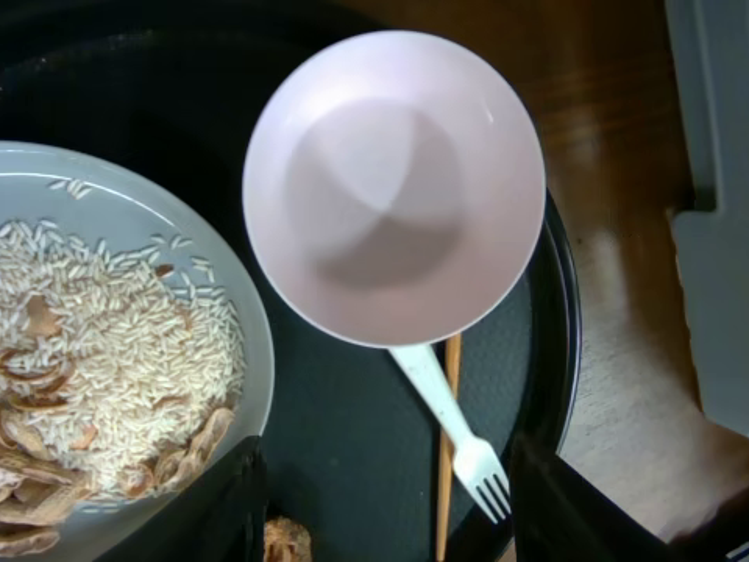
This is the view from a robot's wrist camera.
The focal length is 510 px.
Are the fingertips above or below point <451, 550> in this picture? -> The fingertips appear above point <451, 550> in the picture.
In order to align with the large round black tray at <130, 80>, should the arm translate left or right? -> Easy: left.
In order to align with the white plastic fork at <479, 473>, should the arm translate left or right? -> Easy: right.
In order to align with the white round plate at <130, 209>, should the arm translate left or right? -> Easy: left.
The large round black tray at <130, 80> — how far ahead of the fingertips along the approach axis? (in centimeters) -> Close to 14.6 cm.
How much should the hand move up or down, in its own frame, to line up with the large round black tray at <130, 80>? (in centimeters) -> It's 5.6 cm up.
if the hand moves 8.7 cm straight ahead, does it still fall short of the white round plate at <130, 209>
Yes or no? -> yes
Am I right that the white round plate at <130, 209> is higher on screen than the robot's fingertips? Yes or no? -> Yes.
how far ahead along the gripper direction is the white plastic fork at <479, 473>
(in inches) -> Roughly 5.6 in ahead of the tips.
